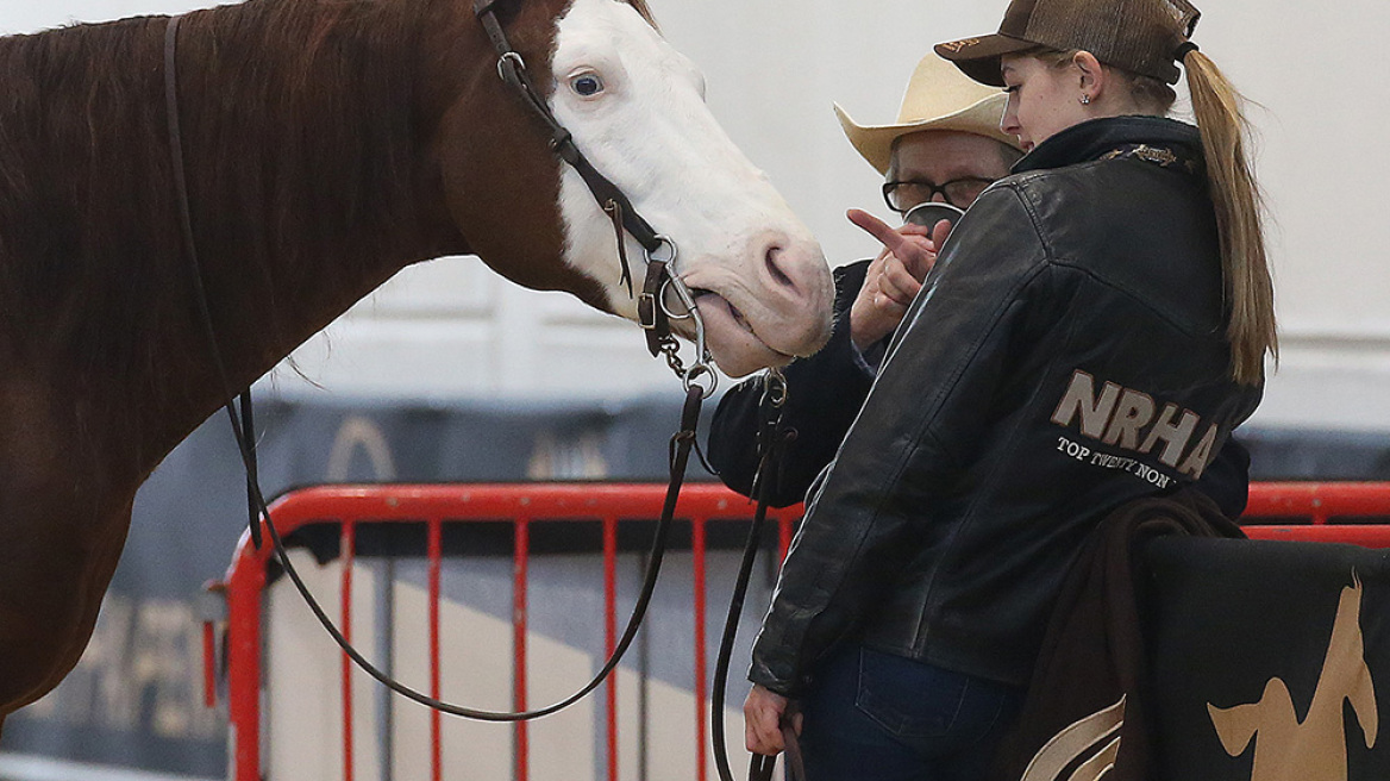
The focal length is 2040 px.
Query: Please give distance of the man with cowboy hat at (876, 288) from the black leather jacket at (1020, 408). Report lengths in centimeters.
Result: 35.4 centimeters
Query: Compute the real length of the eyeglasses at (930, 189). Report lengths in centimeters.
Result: 14.5 centimeters
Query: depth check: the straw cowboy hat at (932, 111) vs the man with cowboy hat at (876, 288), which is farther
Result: the straw cowboy hat
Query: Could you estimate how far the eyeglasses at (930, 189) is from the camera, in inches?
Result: 104.8 inches
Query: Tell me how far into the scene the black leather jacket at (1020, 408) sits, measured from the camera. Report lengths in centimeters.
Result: 204.1 centimeters
